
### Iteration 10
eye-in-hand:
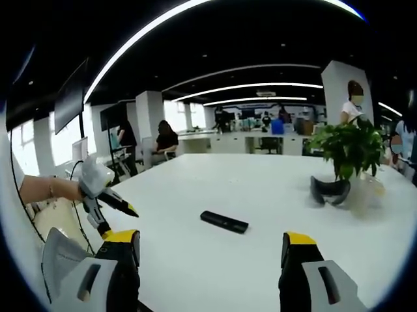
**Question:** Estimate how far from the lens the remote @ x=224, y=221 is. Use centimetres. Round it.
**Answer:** 37

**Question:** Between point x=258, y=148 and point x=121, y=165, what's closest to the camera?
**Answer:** point x=121, y=165


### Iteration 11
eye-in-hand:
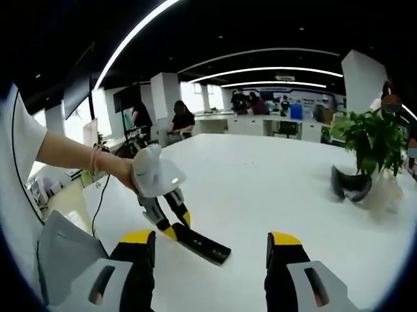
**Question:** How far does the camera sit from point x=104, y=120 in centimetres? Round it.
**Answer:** 270

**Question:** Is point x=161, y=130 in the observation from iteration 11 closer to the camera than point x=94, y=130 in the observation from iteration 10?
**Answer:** Yep.

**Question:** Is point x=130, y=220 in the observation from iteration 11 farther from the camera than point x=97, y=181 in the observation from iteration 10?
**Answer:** Yep.

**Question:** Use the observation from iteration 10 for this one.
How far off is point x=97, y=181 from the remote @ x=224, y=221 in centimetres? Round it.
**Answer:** 34

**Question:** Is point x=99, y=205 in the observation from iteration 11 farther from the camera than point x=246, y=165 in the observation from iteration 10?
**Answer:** Nope.

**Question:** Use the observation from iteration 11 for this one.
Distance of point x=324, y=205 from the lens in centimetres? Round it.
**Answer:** 29

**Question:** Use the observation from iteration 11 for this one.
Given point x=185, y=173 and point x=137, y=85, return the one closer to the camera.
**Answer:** point x=185, y=173

